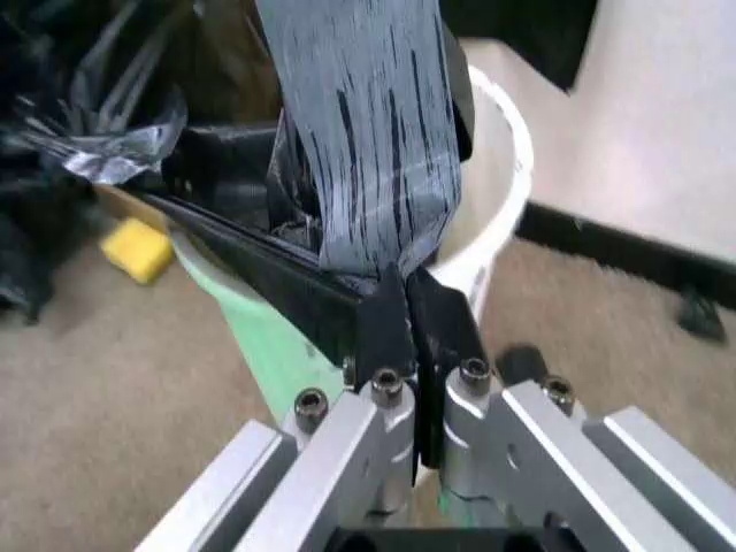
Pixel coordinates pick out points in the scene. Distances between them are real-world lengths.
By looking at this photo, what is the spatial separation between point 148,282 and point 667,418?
71.8 centimetres

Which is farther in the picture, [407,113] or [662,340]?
[662,340]

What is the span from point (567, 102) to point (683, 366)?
275mm

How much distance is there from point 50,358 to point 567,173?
767 mm

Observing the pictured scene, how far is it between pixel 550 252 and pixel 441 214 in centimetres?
50.5

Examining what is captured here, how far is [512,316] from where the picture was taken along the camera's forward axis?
1.690 ft

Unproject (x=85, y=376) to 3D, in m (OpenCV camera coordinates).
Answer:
(-0.390, 0.101, 0.525)

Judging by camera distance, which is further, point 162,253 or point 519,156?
point 162,253

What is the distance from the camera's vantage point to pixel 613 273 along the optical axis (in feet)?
1.753

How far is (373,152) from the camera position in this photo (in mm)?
133

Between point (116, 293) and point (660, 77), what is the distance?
77.2cm

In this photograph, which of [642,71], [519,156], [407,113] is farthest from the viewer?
[642,71]

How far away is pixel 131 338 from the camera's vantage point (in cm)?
55.2

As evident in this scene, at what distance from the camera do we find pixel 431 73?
0.129 meters

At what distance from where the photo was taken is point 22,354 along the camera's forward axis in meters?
0.555

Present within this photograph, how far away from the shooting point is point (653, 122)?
0.437 metres

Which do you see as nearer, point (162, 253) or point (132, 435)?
point (132, 435)

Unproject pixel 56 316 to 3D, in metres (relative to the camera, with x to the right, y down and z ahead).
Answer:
(-0.483, 0.043, 0.588)

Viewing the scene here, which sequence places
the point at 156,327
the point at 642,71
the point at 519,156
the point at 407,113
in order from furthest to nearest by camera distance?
the point at 156,327 > the point at 642,71 > the point at 519,156 > the point at 407,113

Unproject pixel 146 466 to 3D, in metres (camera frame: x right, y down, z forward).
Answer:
(-0.259, 0.166, 0.446)

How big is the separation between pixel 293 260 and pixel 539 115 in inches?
18.22

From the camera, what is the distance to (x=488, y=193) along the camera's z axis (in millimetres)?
294

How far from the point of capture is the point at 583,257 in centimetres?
55.4
